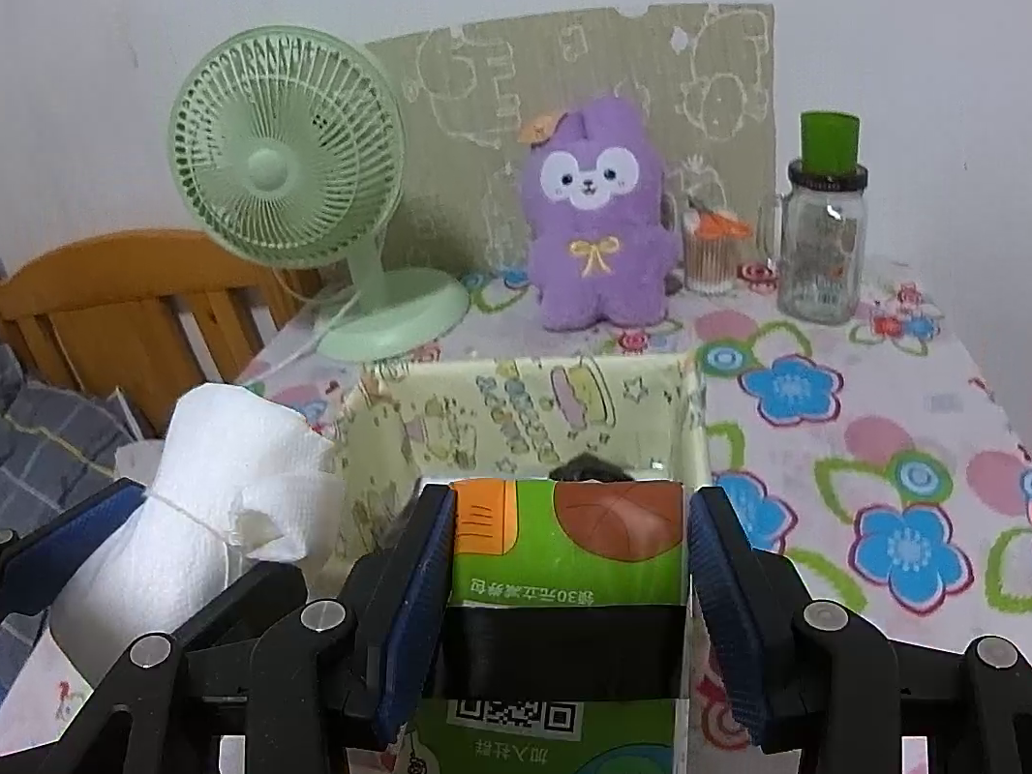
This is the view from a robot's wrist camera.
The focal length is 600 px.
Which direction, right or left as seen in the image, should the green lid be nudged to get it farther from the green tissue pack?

Right.

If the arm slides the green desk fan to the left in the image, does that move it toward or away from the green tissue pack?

Away from.

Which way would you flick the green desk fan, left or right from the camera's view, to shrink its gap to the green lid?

Right.

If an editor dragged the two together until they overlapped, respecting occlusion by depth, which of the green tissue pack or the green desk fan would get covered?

The green desk fan.

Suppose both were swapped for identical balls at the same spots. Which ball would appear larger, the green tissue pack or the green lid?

The green tissue pack.

